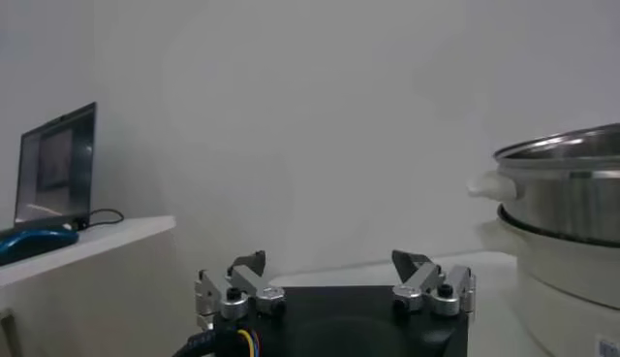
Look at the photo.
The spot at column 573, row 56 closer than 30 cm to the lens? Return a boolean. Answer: false
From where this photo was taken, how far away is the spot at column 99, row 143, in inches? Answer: 31.7 in
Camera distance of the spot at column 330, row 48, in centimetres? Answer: 64.8 cm
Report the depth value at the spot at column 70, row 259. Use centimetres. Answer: 38.5 cm
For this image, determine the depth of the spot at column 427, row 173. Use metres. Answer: 0.644 m
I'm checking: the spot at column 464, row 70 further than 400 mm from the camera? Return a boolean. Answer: true
